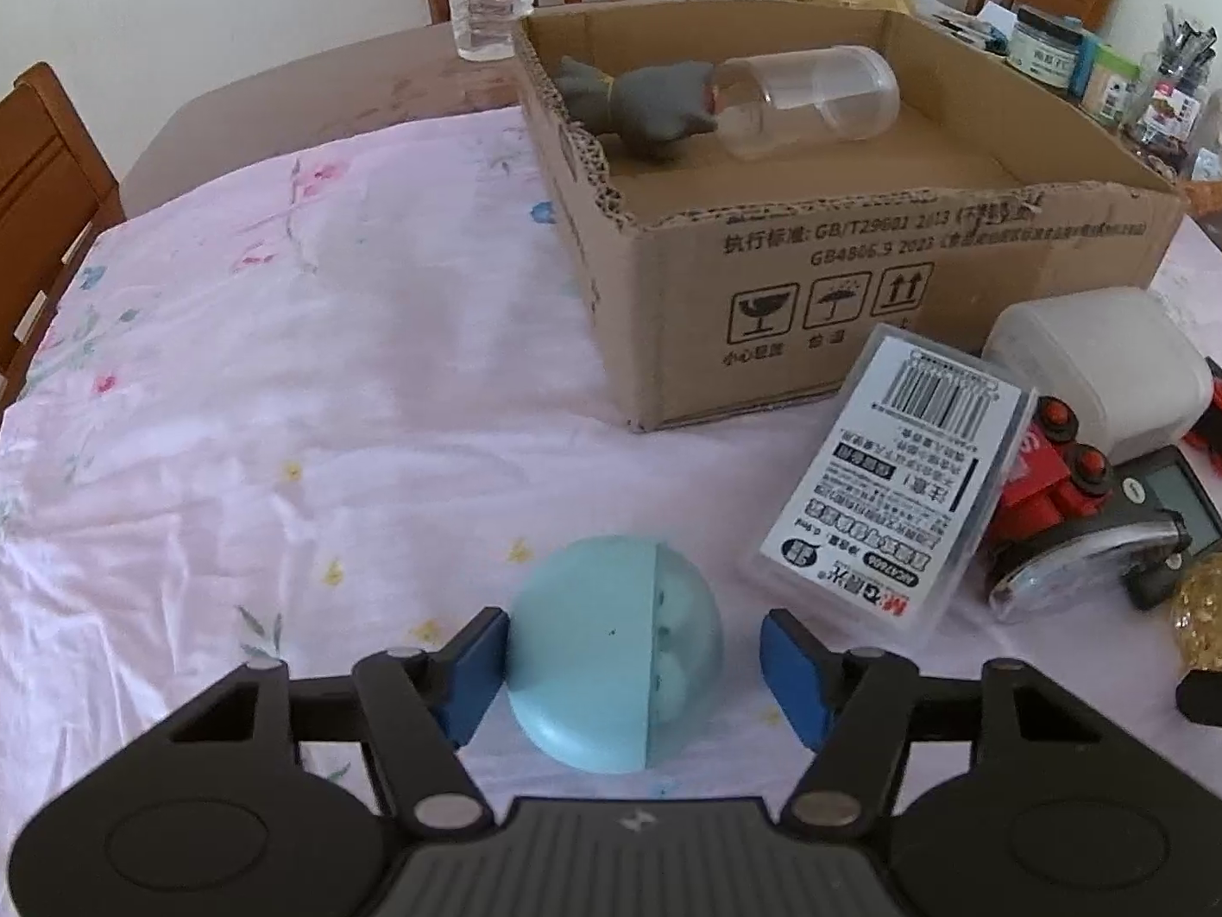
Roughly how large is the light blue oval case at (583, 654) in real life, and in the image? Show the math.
Physical size ~ 4.8 cm
Endpoints: (507, 654), (722, 654)
Size in pixels = 722 - 507 = 215 px
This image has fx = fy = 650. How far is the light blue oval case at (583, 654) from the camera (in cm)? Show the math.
Distance from the camera = focal length * physical size / size in pixels = 650 * 4.8 / 215 = 14.5 cm
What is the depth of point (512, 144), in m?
0.32
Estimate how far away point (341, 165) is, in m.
0.31
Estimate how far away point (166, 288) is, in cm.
25.1
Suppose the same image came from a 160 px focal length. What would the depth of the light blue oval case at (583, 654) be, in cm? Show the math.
Distance from the camera = focal length * physical size / size in pixels = 160 * 4.8 / 215 = 3.6 cm
